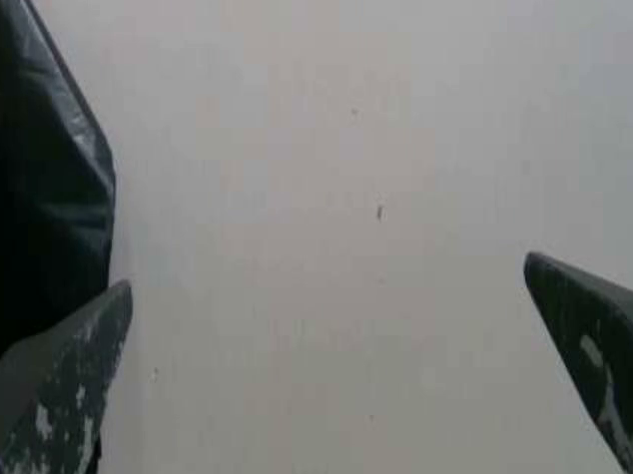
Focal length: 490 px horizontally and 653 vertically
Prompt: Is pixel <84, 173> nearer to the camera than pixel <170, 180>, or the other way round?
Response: Pixel <84, 173>.

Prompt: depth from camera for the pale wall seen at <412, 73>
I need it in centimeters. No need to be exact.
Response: About 54 cm.

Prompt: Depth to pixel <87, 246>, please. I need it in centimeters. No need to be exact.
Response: About 41 cm.

